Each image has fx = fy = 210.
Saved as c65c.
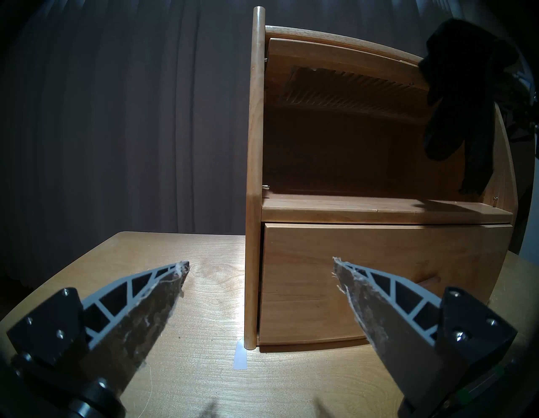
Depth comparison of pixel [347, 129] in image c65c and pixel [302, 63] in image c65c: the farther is pixel [347, 129] in image c65c.
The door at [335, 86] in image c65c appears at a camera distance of 28 cm.
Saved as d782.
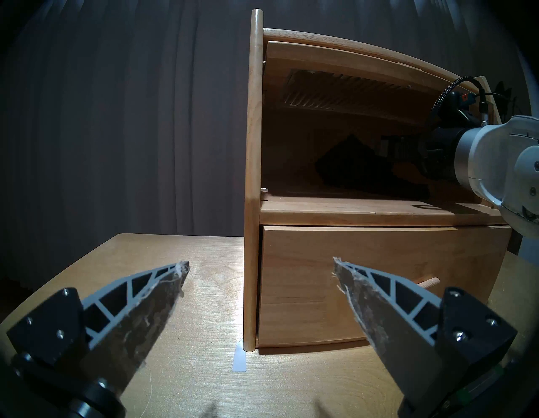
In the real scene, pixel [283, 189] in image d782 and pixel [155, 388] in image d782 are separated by 28 cm, point to point.
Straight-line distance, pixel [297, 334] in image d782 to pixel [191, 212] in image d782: 89 cm.
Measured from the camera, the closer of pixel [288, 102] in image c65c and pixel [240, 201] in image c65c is pixel [288, 102] in image c65c.
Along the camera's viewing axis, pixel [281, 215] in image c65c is 19 cm out.
